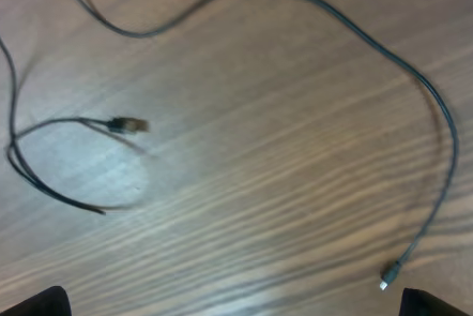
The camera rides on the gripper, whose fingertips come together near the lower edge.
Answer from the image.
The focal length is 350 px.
* **the small connector @ column 122, row 124 distance along gripper axis:** 25.6 cm
